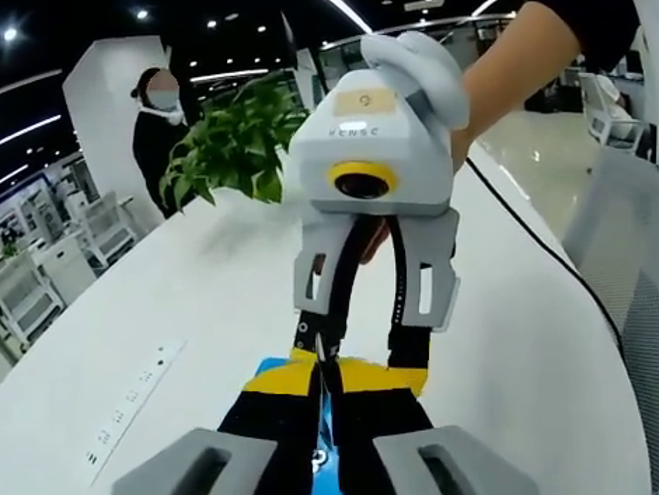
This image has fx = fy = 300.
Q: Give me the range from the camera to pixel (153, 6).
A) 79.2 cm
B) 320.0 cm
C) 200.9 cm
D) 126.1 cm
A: C
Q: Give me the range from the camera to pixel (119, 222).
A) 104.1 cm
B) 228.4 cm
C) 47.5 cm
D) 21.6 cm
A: B
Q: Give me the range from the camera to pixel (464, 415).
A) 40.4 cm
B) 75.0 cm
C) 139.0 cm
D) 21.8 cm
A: D
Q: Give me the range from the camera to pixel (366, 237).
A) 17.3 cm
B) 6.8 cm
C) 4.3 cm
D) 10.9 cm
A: A
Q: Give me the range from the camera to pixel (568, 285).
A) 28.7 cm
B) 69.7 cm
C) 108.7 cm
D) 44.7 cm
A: A
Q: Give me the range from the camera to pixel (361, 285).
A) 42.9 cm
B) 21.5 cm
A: A
